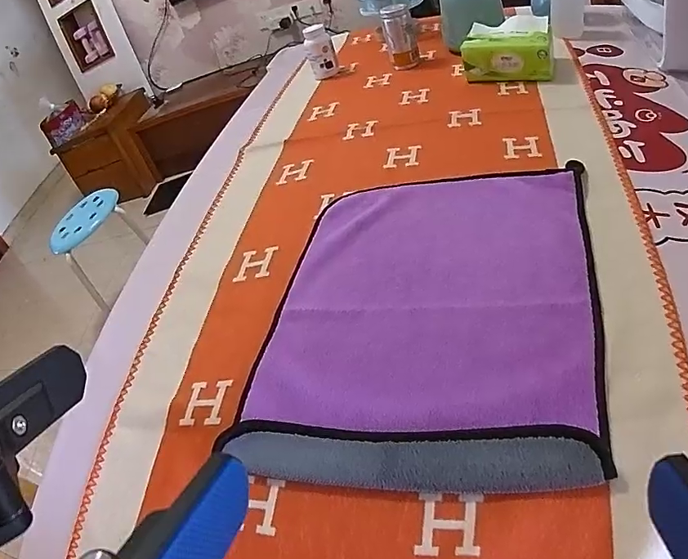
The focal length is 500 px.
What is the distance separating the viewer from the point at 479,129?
61.3cm

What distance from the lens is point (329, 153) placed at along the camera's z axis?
2.213ft

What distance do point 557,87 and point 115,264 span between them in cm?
210.2

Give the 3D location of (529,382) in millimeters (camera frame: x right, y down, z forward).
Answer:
(135, 76, 343)

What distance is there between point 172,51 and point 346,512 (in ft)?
9.012

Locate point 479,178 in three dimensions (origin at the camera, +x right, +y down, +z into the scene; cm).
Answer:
(14.5, -11.2, 52.8)

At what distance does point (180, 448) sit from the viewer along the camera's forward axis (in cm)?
41.0

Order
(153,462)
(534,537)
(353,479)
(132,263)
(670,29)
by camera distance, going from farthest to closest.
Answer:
(132,263) > (670,29) > (153,462) > (353,479) > (534,537)

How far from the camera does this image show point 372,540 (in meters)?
0.304

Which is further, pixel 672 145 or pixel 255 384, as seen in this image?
pixel 672 145

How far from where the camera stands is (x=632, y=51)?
68.6cm

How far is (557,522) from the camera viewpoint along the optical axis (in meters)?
0.270

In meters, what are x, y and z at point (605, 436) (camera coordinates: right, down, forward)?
(0.175, 0.107, 0.293)

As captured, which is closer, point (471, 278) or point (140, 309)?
point (471, 278)

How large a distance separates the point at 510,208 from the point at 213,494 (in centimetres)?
43.9

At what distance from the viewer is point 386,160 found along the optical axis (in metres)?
0.617

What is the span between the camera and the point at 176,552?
0.277 feet

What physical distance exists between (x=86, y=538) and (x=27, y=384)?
0.360 meters

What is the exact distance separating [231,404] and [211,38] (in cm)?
248.1

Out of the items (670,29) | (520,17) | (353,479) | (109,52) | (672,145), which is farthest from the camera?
(109,52)

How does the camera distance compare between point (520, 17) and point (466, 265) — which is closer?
point (466, 265)

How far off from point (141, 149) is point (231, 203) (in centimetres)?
215.6

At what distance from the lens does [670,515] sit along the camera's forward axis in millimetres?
82
